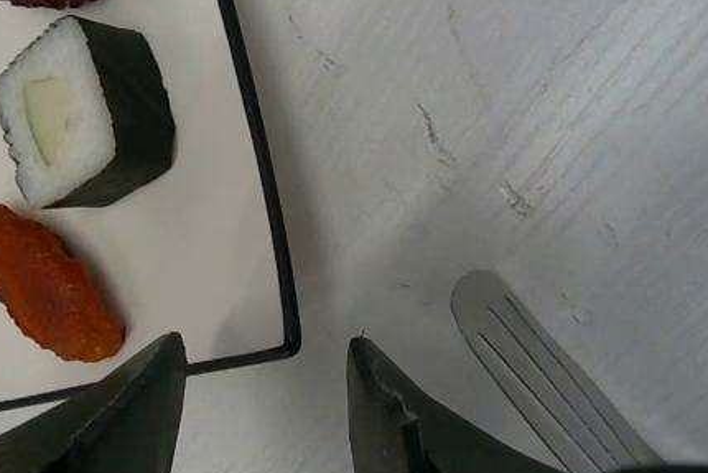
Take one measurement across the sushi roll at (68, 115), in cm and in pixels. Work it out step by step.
Actual size ≈ 4.6 cm
Edges: (5, 133), (165, 89)
Size in the image = √((165 - 5)² + (133 - 89)²) = 166 px
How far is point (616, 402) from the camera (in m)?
0.143
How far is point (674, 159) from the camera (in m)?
0.131
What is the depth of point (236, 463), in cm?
19.6
